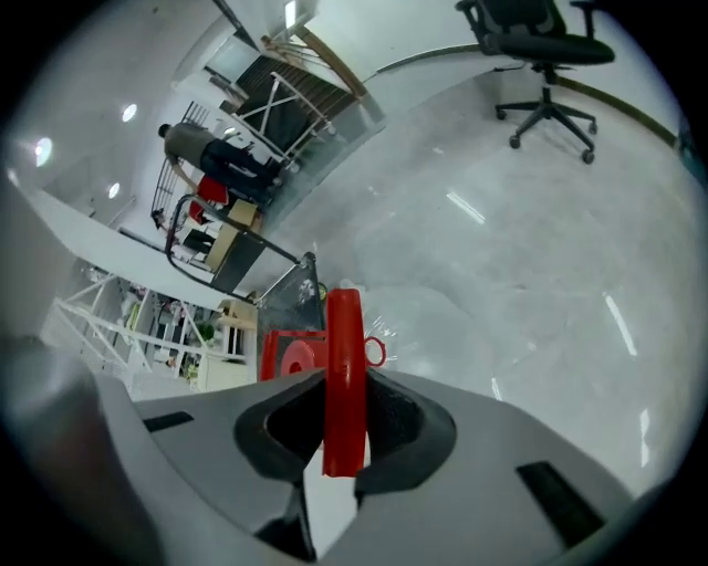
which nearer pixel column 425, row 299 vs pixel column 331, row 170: Pixel column 425, row 299.
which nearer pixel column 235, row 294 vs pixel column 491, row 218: Pixel column 491, row 218.
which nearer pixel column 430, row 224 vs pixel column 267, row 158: Pixel column 430, row 224.
